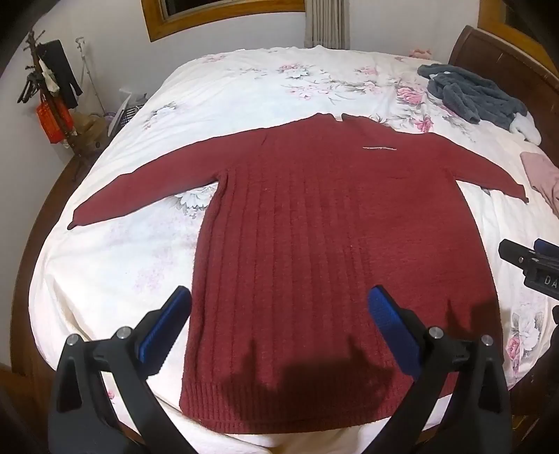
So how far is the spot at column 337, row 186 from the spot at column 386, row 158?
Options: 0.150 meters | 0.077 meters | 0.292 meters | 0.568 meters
0.150 meters
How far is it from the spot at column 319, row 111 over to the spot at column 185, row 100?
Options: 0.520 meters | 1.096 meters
0.520 meters
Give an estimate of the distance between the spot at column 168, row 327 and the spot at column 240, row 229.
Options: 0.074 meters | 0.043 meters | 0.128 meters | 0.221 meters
0.221 meters
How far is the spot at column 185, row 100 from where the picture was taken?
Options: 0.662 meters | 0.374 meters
0.662 meters
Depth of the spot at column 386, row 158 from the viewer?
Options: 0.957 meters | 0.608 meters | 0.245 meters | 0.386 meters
0.386 meters
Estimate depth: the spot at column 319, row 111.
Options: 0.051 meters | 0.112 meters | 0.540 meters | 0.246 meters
0.540 meters
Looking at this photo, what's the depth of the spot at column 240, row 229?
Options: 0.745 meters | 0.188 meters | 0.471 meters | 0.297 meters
0.297 meters
